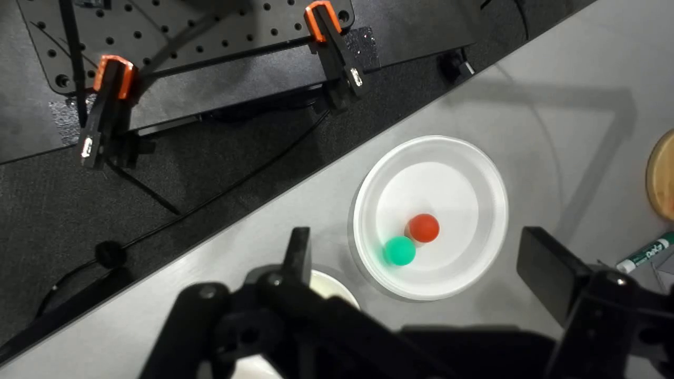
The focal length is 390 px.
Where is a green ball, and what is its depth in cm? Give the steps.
Location: (398, 249)
Endpoints: (384, 250), (415, 250)
Size in the image = 415 - 384 = 31 px
Actual size ≈ 3.9 cm
Distance = focal length × actual size / size in the image = 390 × 3.9 / 31 = 49.1 cm
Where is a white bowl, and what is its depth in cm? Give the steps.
Location: (434, 177)
Endpoints: (430, 136), (430, 300)
Size in the image = 300 - 136 = 164 px
Actual size ≈ 22.2 cm
Distance = focal length × actual size / size in the image = 390 × 22.2 / 164 = 52.8 cm
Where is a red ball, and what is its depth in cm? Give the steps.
Location: (422, 225)
Endpoints: (410, 235), (437, 221)
Size in the image = √((437 - 410)² + (235 - 221)²) = 30 px
Actual size ≈ 4.0 cm
Distance = focal length × actual size / size in the image = 390 × 4.0 / 30 = 52.0 cm
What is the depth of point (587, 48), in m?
0.572
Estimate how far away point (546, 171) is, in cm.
57.5
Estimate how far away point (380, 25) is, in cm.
49.0
